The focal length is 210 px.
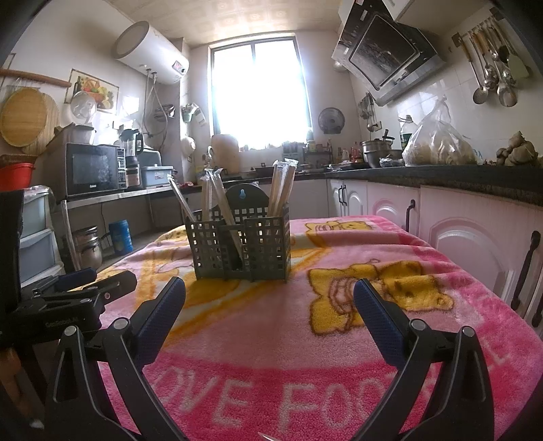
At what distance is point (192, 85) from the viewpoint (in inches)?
79.39

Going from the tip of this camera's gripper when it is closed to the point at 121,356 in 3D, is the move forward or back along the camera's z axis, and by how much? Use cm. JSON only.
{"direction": "back", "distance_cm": 8.4}

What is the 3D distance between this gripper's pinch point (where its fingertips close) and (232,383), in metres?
0.112

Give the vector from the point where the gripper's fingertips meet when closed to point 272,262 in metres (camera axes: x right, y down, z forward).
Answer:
(0.003, 0.027, 0.203)

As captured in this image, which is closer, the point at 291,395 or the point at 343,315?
the point at 291,395

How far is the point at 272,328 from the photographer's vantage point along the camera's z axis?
220mm

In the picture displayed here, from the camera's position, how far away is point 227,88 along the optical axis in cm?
213.3

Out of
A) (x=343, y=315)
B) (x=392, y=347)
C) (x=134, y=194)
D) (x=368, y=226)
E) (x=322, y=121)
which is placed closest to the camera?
(x=392, y=347)

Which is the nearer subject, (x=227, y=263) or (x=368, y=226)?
(x=227, y=263)

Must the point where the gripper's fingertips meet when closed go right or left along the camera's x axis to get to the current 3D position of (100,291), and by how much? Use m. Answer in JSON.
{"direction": "left", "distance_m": 0.122}

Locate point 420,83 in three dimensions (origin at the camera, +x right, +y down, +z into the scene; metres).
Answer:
(0.932, -0.866, 0.812)

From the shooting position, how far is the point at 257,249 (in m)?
0.333

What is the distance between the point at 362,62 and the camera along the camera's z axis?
3.550 ft

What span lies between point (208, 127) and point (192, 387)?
241.5 centimetres

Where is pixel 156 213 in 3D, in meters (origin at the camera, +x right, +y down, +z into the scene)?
(-1.076, -0.085, 1.778)

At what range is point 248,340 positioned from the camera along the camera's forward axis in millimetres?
202

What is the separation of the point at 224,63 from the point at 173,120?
3.602ft

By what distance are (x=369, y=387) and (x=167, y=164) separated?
7.364ft

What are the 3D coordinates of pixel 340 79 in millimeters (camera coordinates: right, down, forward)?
(813, -1665, 1897)

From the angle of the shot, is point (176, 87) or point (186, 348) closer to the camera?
point (186, 348)

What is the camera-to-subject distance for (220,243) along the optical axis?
34.3 cm

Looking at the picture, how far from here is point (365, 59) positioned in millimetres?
1029

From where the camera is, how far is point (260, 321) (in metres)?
0.235

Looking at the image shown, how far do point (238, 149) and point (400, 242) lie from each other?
6.737ft

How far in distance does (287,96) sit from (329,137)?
698 mm

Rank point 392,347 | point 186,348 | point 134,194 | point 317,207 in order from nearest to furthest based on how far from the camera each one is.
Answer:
1. point 392,347
2. point 186,348
3. point 134,194
4. point 317,207

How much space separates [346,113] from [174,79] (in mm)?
1907
